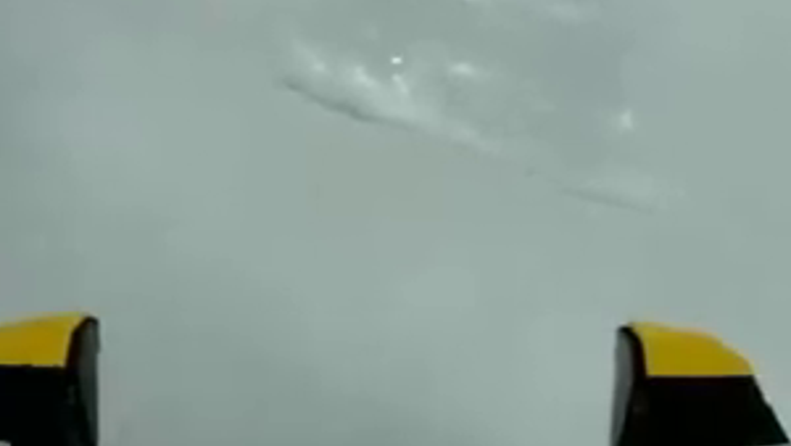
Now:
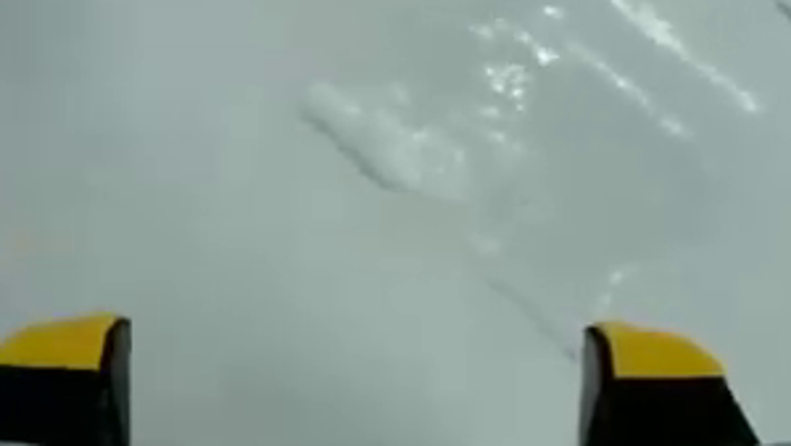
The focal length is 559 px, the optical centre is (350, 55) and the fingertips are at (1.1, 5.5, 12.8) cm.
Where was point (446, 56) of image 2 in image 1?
[376, 8]
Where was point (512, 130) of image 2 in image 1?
[456, 49]
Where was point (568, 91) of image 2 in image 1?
[489, 10]
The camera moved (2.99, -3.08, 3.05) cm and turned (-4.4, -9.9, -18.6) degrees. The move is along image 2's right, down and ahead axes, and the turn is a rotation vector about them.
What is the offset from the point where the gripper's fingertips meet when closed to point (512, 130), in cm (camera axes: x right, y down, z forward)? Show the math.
Same point in image 1: (456, 49)
Lens distortion: small
Corrected for the turn = (456, 49) rotated by (4.4, 9.9, 18.6) degrees = (562, 57)
Disparity in y = 57 - 130 = -73 px
Pixels from centre = 57 - 55 = 2 px
Depth = (focal length * move down - pixels from centre * move ahead) / disparity = (559 * (-3.08) - 2 * 3.05) / (-73) = (-1721.72 - 6.1) / (-73) = -1727.82 / (-73) = 23.7 cm
Right of the camera ≈ 7.1 cm
Down from the camera ≈ 3.3 cm
From the fingertips = (right, down, depth) - fingertips = (7.1, 3.3, 23.7) - (1.1, 5.5, 12.8) = (6.0, -2.2, 10.9) cm
Would closing now pinch that exact spot? no
